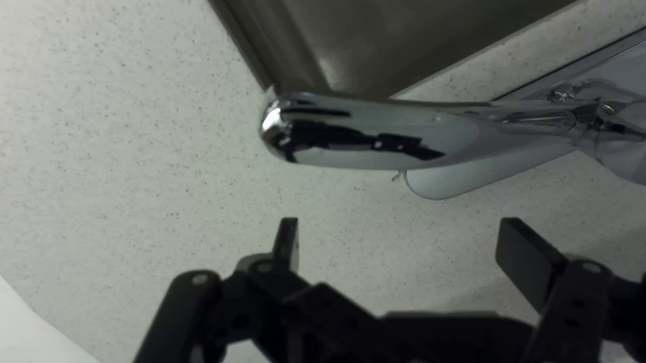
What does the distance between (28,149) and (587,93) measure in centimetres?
38.9

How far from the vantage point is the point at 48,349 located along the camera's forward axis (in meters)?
0.372

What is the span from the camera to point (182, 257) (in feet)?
1.062

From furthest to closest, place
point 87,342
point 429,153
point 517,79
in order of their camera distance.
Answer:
point 87,342 > point 517,79 > point 429,153

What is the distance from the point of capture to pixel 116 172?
0.282 meters

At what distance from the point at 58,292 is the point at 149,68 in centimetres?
23.5

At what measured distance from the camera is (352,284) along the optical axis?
1.132ft

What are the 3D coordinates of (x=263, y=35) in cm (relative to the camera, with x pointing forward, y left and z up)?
(25.9, 4.2, 10.3)

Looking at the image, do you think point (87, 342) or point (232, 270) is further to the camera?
point (87, 342)

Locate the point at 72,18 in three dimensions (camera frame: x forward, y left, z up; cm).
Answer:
(23.1, 15.7, 10.2)

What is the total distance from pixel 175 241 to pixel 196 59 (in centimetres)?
15.5

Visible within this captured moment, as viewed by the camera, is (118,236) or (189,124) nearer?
(189,124)

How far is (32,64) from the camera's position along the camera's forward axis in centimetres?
24.3

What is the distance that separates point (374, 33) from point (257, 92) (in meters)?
0.096

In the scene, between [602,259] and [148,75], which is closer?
[148,75]

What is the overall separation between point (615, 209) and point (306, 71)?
0.926ft

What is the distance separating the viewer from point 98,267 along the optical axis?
1.069 feet

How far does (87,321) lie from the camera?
35.6 centimetres

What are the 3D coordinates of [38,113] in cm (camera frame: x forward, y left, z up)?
(25.9, 20.0, 4.8)

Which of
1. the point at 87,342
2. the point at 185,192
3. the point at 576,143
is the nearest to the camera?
the point at 576,143

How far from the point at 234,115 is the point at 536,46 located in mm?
211

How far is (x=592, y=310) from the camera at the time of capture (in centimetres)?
8.8

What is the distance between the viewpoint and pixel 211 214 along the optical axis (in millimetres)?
303
